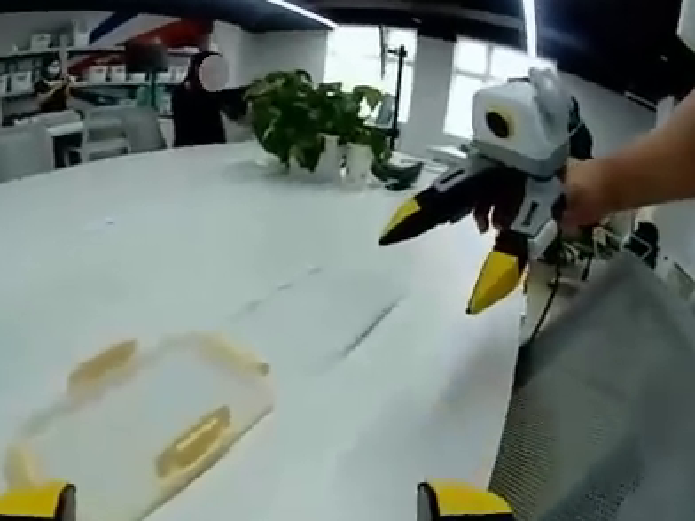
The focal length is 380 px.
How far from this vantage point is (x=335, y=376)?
29.2 cm

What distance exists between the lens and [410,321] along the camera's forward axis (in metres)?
0.396

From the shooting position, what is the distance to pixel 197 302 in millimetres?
349

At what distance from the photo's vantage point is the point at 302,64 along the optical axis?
5201mm

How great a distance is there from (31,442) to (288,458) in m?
0.175

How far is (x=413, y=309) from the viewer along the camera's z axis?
0.422 metres

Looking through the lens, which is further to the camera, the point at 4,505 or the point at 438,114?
the point at 438,114

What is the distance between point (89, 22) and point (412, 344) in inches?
197.80

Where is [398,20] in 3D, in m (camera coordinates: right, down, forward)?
(0.919, -3.480, 4.628)

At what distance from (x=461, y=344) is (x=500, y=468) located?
141 millimetres

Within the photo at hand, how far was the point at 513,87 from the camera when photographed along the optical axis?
0.874 ft

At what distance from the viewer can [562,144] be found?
0.264 metres

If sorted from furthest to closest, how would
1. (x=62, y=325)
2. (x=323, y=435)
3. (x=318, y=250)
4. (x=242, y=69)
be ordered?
1. (x=242, y=69)
2. (x=318, y=250)
3. (x=62, y=325)
4. (x=323, y=435)

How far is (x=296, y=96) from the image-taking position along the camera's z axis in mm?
869

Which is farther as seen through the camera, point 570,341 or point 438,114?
point 438,114

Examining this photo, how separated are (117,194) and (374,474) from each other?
707 millimetres

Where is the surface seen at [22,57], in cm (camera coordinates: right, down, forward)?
(-323.8, -243.5, 245.5)

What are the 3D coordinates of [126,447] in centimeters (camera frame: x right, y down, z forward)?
(-13.4, 11.5, 18.2)

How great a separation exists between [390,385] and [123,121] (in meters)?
2.653

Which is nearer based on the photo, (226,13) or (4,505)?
(4,505)

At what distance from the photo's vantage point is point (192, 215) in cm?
58.2

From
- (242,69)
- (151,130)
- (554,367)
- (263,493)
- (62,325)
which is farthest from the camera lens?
(242,69)

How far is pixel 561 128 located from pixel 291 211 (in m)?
0.494
